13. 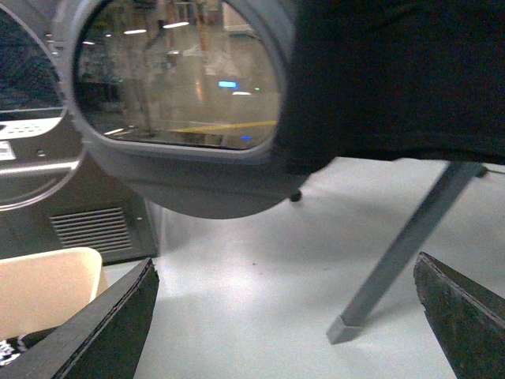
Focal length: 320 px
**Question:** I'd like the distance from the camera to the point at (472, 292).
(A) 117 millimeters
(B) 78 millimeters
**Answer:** (B)

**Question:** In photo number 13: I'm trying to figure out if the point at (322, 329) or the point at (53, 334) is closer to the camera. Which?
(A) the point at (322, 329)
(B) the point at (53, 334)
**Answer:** (B)

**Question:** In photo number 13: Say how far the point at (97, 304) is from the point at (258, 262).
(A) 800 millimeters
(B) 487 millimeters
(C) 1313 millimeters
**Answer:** (A)

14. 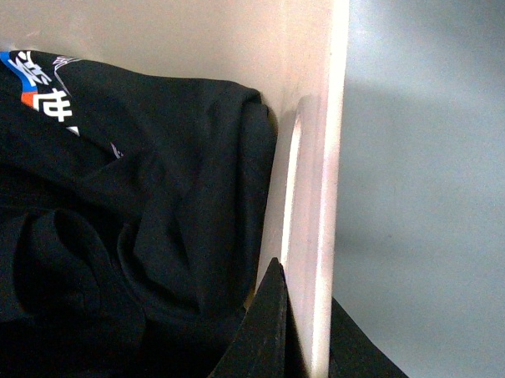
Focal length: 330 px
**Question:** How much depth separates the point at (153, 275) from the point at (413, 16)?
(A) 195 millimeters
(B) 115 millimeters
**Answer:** (A)

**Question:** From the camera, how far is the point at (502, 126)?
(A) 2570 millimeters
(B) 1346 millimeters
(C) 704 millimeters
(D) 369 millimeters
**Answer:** (D)

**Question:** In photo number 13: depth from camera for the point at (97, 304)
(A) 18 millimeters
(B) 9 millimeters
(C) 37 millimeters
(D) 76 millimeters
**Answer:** (D)

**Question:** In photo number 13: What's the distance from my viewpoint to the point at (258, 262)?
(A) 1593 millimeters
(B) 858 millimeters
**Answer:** (B)

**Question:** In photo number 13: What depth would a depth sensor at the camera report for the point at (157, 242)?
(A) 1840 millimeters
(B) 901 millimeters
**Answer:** (B)

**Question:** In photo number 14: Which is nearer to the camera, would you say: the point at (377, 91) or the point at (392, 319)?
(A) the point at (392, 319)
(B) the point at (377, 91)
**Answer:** (A)

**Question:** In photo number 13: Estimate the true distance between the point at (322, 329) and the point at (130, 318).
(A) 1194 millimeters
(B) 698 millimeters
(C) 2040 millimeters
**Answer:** (B)

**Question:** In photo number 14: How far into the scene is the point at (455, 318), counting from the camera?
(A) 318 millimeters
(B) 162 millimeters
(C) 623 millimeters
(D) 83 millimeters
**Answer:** (A)

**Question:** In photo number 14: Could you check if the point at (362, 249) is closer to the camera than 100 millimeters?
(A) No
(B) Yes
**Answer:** (A)

